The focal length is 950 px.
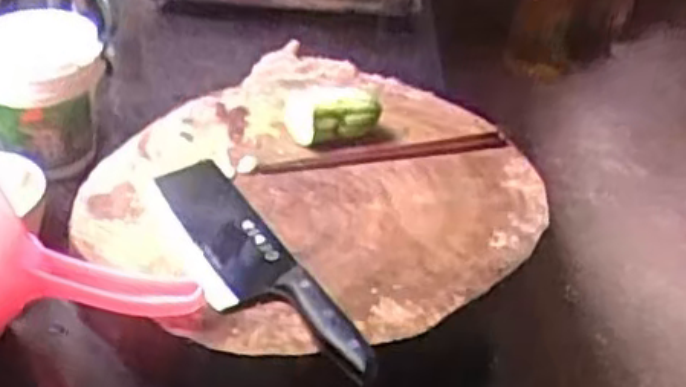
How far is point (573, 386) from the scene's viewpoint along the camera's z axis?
5.595 ft

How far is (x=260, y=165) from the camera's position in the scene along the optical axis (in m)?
0.881

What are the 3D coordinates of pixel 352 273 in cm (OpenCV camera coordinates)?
(0.7, 6.5, 78.0)

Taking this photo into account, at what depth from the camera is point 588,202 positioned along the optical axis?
2149mm

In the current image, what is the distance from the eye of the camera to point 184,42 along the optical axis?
1217 millimetres

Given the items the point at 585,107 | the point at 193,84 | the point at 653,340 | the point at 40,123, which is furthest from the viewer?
the point at 585,107

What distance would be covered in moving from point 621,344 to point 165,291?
1276mm

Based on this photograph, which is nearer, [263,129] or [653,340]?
[263,129]

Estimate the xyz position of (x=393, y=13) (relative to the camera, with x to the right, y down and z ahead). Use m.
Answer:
(0.064, -0.234, 1.277)

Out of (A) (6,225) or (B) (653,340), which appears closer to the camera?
(A) (6,225)

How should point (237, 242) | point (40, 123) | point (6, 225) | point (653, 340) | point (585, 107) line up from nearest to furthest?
point (6, 225) → point (237, 242) → point (40, 123) → point (653, 340) → point (585, 107)

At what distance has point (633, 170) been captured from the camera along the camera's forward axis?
7.265 ft

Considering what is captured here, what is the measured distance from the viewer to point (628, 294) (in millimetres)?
1942

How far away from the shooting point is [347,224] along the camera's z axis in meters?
0.824

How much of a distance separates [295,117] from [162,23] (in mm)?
361

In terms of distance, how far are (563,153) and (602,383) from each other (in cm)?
65.0

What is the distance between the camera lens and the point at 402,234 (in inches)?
32.48

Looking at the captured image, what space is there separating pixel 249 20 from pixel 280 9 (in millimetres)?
41

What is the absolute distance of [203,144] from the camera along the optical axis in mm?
899

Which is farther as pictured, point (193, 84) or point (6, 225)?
point (193, 84)

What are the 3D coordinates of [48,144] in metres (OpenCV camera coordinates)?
(-0.290, -0.048, 0.922)

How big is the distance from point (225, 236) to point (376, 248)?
127 mm

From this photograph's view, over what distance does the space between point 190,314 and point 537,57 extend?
5.273 ft
